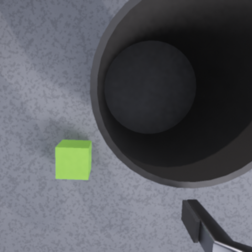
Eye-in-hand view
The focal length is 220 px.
[request] Which has the larger distance to the camera, the mug at pixel column 197, row 87 or the surface at column 169, row 140?
[reply] the mug at pixel column 197, row 87
[request] Can you tell how far the surface at column 187, row 170 is from the camera? No need to be exact.
[reply] around 4 in
[request] Guess how far the surface at column 144, row 102 is from the lens. No need to be exact.
[reply] around 8 in
[request] If I'm looking through this camera, how far away is the cube at pixel column 73, row 159? No need to be exact.
[reply] around 7 in
[request] how far away is the surface at column 47, row 9 from the camera in this shot
No need to be exact.
[reply] around 7 in
